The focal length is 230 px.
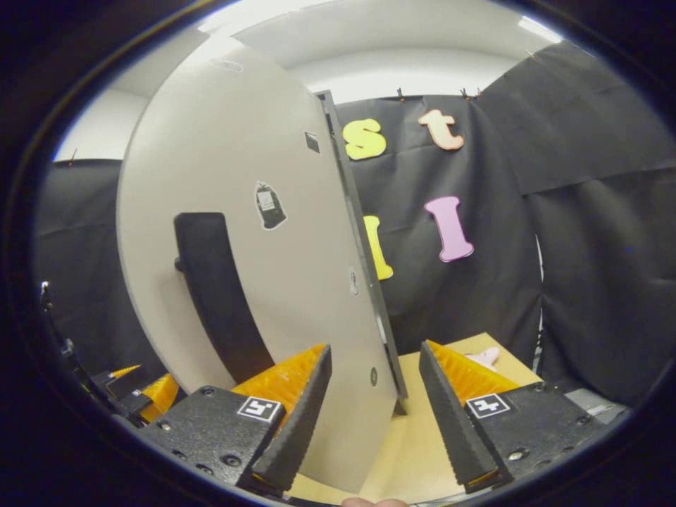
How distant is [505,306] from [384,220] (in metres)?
0.787

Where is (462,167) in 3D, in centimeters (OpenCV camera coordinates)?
(56.7, -46.4, 86.4)

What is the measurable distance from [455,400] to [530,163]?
115.1 centimetres

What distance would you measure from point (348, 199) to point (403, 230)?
23.15 inches

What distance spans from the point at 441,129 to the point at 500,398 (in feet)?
3.961

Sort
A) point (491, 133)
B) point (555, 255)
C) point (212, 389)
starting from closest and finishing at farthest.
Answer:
point (212, 389), point (555, 255), point (491, 133)

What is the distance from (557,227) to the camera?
2.072ft

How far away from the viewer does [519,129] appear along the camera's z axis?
0.632 m

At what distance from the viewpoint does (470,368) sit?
0.090m

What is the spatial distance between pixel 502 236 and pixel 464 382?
3.439ft

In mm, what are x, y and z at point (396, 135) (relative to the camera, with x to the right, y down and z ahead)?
(264, -656, 931)

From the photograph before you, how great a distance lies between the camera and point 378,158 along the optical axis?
95.8 cm

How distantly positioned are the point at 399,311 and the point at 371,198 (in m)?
0.597

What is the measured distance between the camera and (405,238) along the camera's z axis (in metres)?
0.952

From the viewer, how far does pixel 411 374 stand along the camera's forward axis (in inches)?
27.68

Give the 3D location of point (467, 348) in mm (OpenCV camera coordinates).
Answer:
(551, 478, 783)

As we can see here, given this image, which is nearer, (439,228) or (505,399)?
(505,399)

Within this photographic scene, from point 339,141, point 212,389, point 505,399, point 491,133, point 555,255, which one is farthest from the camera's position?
point 491,133

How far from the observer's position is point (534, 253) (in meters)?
0.801

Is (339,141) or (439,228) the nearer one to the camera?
(339,141)

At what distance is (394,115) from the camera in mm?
925

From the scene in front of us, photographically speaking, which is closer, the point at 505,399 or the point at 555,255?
the point at 505,399

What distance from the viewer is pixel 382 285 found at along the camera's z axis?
979 mm
